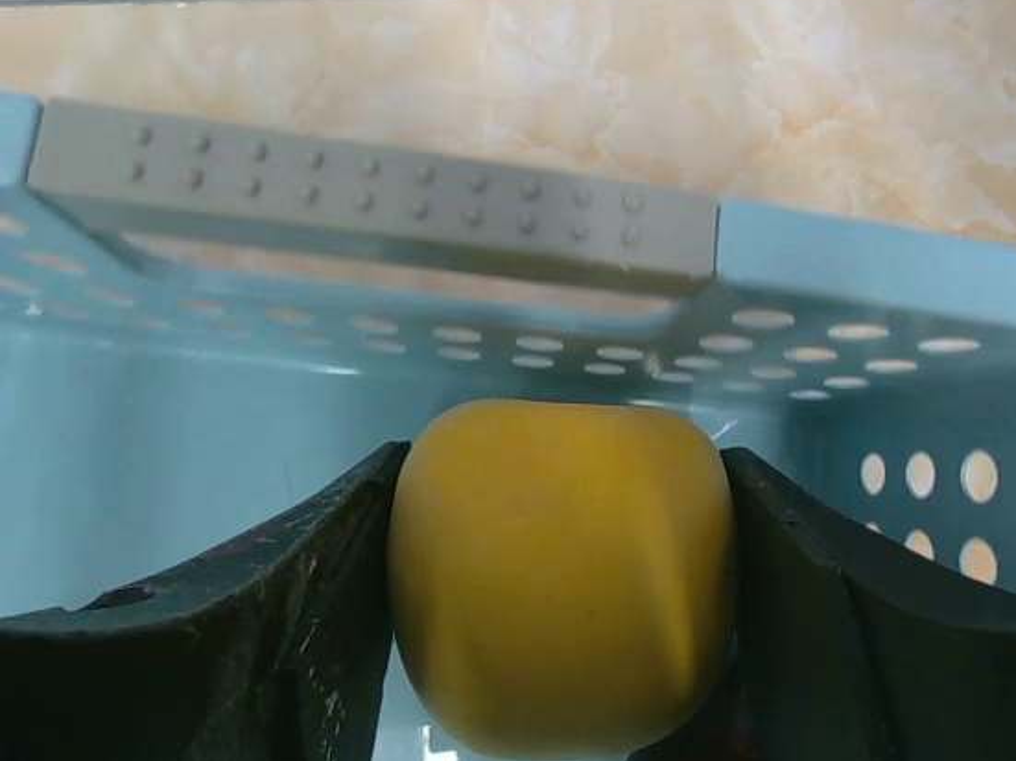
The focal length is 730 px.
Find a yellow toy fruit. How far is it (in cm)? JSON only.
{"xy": [563, 581], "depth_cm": 10.3}
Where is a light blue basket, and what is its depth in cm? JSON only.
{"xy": [177, 409], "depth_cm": 15.3}
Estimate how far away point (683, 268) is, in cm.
8.8
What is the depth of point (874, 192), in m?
0.189
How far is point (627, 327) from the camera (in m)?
0.119
